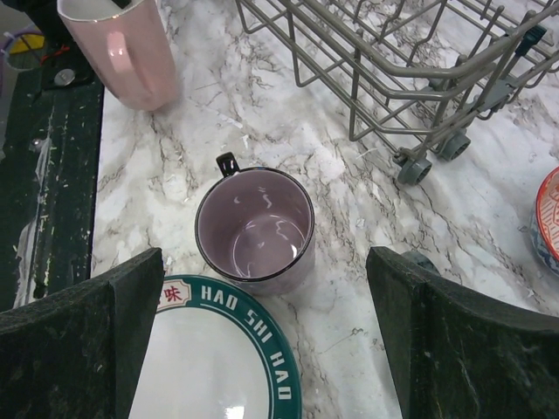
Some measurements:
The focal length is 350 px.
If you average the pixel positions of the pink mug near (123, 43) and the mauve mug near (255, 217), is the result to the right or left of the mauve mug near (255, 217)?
left
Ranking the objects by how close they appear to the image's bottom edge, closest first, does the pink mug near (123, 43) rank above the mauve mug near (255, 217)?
no
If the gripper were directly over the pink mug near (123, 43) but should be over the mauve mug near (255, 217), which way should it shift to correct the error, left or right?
right
